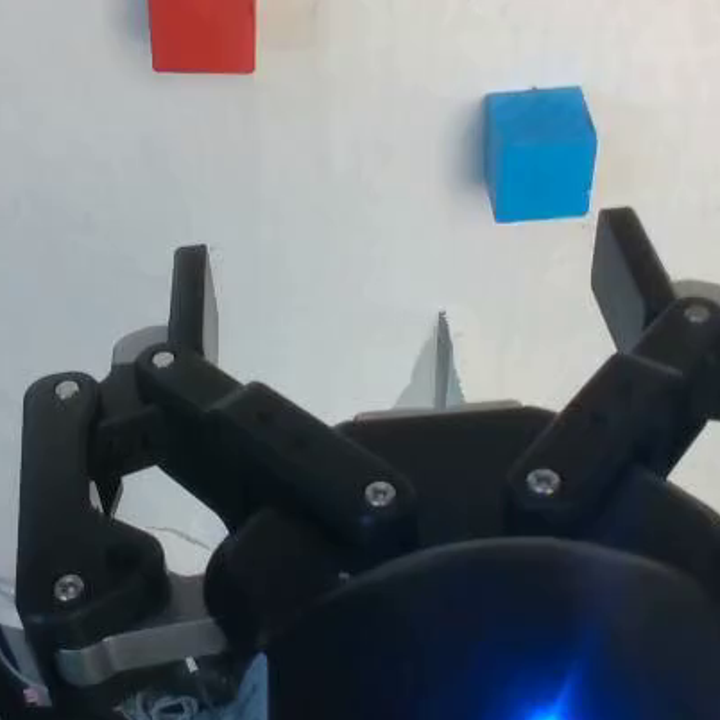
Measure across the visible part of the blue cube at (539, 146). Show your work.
Real size ≈ 6.9 cm
Edge pixels: (536, 88), (543, 218)
Apparent size = √((543 - 536)² + (218 - 88)²) = 130 px
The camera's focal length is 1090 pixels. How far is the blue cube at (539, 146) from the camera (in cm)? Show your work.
Distance = focal length × real size / apparent size = 1090 × 6.9 / 130 = 57.9 cm
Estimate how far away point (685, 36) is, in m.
0.557
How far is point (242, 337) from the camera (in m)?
0.715
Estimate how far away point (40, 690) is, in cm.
107.0
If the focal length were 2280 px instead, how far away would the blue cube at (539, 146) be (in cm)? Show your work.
Distance = focal length × real size / apparent size = 2280 × 6.9 / 130 = 121.0 cm
